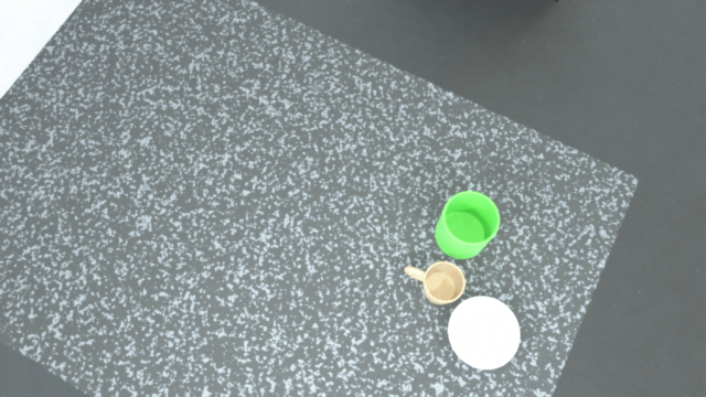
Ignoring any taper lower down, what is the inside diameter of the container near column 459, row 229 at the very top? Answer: 91 mm.
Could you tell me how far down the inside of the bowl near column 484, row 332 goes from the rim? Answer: 42 mm.
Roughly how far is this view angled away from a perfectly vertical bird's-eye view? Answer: 19°.
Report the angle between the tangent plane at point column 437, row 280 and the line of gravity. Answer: 89°.
